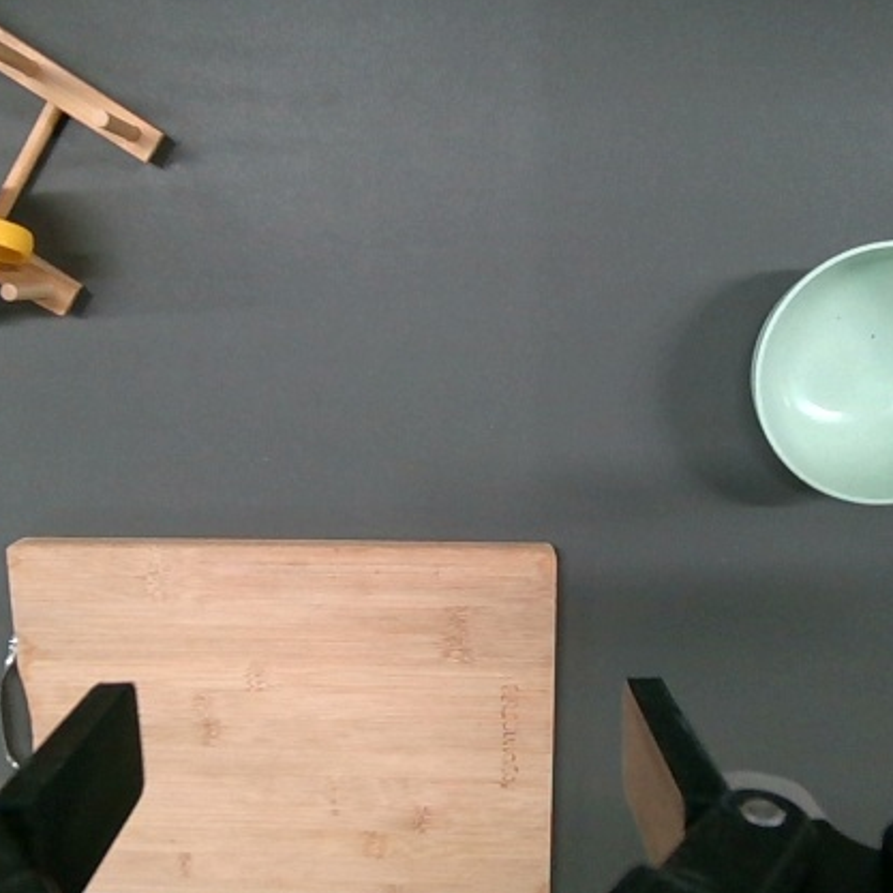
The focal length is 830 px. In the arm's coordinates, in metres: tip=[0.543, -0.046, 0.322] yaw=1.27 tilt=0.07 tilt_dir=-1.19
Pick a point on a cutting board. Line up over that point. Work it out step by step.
Cutting board: pixel (281, 712)
Going straight down, the gripper lands at: (451, 451)
Gap right in the image ≈ -0.106 m
Gap up in the image ≈ -0.159 m
Image right, in the arm's axes = (cos(yaw), sin(yaw)) = (cos(1.27), sin(1.27)) = (0.296, 0.955)
Image up, in the arm's axes = (-sin(yaw), cos(yaw)) = (-0.955, 0.296)
Move = gap right × image right + gap up × image up = -0.106 × (0.296, 0.955) + (-0.159) × (-0.955, 0.296) = (0.120, -0.148) m
Target = tip + move = (0.543, -0.046) + (0.120, -0.148) = (0.663, -0.194) m
Length of the move = √(0.120² + (-0.148)²) = 0.191 m
Lined up before the move (within 0.02 m)? 0.191 ≥ 0.02, so no
